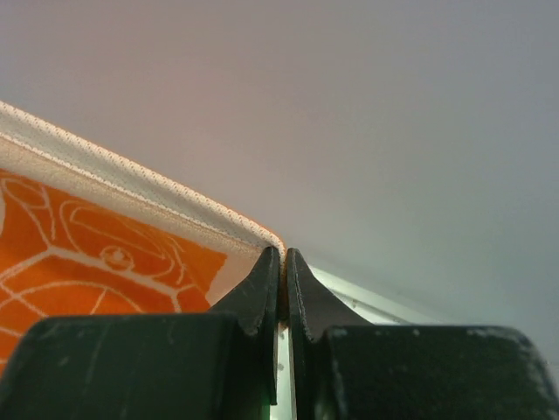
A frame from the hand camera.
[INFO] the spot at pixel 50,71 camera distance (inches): 13
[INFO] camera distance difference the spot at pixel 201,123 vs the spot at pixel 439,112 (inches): 3
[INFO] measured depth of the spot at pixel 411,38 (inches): 8
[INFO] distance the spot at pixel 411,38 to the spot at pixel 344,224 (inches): 9
